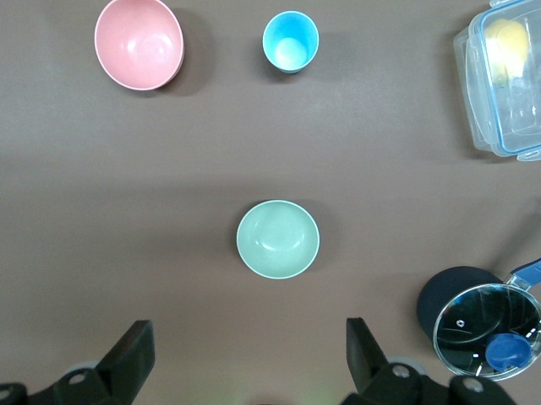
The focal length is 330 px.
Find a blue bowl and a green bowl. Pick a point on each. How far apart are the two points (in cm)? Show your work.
Blue bowl: pixel (290, 35), depth: about 51.0 cm
Green bowl: pixel (276, 234), depth: about 58.3 cm
Gap across the image: about 31.9 cm
Depth gap = 58.3 - 51.0 = 7.3 cm
Total distance = sqrt(gap across the image^2 + depth gap^2) = sqrt(31.9^2 + 7.3^2) = 32.7 cm
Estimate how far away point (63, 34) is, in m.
0.540
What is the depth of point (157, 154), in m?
0.571
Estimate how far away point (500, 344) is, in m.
0.500
